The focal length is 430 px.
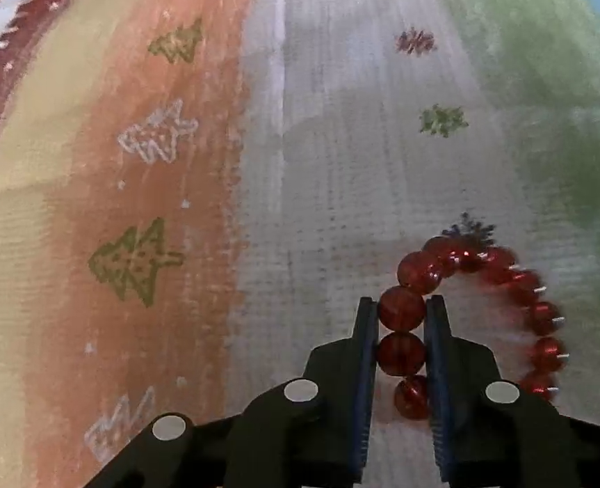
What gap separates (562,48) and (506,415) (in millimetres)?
219

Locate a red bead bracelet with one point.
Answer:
(452, 260)

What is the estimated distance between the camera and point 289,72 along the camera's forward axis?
20.1 centimetres

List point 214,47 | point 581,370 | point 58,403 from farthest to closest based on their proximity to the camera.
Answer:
point 214,47, point 58,403, point 581,370

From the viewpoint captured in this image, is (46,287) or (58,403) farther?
(46,287)

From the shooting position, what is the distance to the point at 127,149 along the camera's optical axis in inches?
7.67

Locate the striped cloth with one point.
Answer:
[324,96]

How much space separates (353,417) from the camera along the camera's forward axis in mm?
71

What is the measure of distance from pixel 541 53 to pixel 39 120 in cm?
29.7

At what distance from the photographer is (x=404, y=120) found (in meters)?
0.179

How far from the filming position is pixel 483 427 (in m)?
0.065

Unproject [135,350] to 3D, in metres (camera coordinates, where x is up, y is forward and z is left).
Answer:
(-0.040, 0.150, 0.063)

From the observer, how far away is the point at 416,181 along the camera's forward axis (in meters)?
0.165

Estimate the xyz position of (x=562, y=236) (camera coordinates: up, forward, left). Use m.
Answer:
(0.002, 0.145, -0.102)

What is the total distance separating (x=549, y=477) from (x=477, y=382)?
2.9cm

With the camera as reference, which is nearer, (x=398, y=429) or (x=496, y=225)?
(x=398, y=429)

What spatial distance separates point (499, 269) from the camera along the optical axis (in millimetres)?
135

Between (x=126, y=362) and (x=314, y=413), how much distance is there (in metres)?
0.103

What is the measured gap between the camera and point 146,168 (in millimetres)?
187
